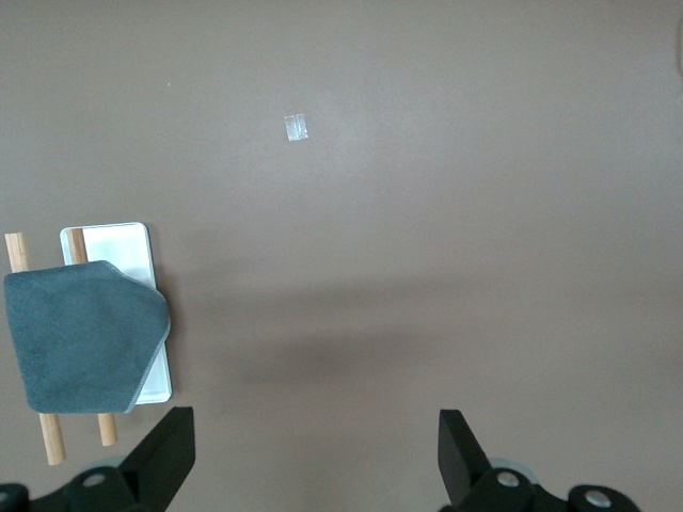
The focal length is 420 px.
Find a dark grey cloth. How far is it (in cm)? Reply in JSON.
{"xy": [89, 328], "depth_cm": 43.2}
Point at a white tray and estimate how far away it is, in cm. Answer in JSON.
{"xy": [120, 244], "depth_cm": 52.5}
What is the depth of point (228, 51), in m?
0.500
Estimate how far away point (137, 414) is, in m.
0.561
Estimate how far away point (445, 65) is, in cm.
50.8
